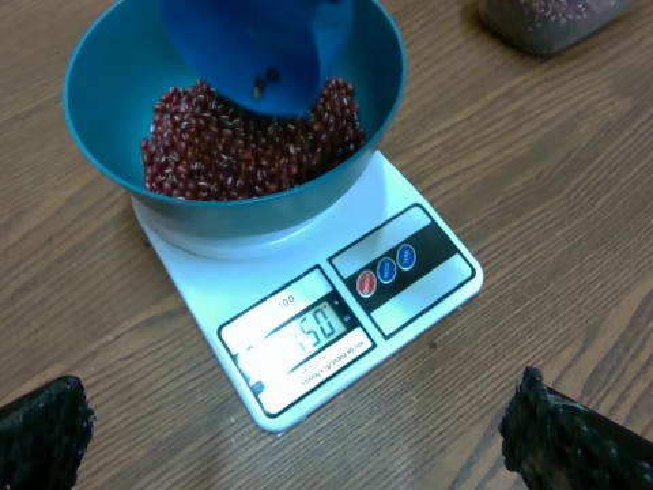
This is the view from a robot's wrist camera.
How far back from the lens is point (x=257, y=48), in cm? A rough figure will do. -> Approx. 21 cm
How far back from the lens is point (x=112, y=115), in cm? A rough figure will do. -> Approx. 24 cm
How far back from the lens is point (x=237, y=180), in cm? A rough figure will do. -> Approx. 24 cm
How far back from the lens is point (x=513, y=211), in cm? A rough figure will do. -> Approx. 30 cm
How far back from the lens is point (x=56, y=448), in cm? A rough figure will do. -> Approx. 8 cm
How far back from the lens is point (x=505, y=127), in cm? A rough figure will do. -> Approx. 33 cm
